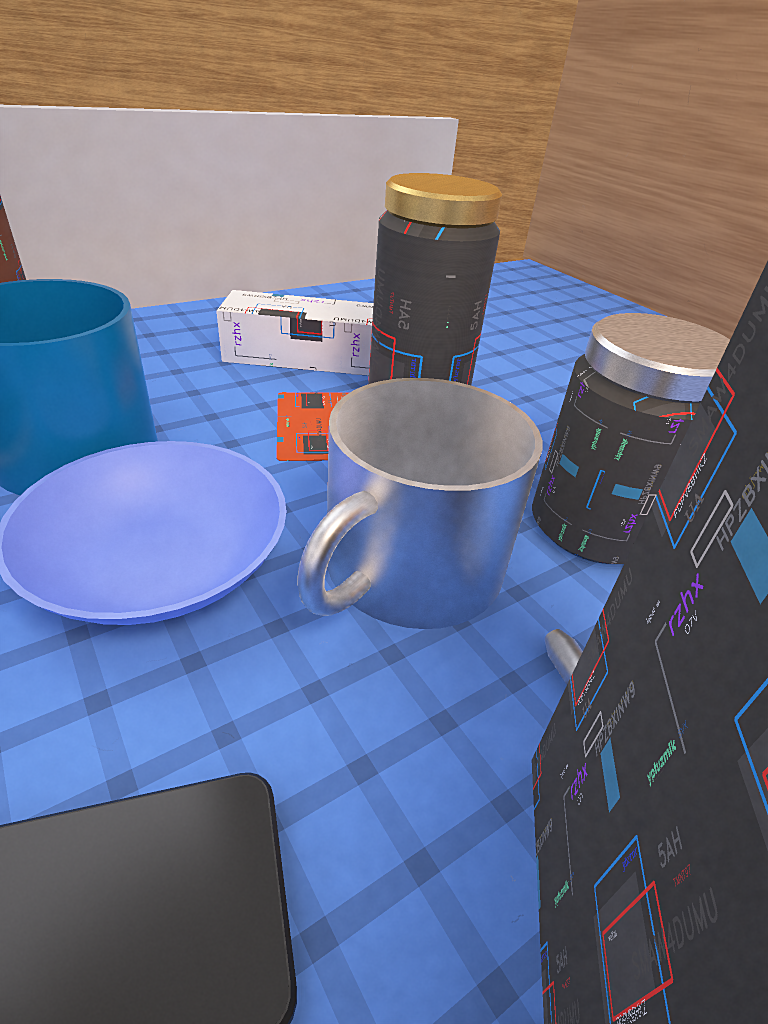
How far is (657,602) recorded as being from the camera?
0.125 metres

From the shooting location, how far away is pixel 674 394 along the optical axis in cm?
23.5

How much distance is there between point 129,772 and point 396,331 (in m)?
0.254

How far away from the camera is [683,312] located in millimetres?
590

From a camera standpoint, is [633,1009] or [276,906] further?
[276,906]

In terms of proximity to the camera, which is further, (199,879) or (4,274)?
(4,274)

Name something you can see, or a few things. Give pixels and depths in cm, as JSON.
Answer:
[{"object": "bowl", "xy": [141, 532], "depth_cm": 28.5}, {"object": "jar", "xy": [432, 276], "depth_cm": 30.7}]

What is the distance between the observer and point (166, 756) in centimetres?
20.3

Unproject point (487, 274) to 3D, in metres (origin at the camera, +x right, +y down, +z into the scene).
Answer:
(0.058, -0.132, 0.321)

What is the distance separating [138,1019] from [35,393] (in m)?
0.242

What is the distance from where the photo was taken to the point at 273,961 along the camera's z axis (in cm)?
15.4

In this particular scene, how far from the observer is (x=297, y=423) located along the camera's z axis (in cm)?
38.2

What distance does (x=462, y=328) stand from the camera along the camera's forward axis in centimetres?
33.0

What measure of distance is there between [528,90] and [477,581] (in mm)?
2621

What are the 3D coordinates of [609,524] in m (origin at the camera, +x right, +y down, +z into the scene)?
(0.108, 0.006, 0.276)

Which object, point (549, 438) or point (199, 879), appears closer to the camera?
point (199, 879)

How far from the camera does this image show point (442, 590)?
241 millimetres

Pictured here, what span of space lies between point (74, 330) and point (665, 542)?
13.34 inches
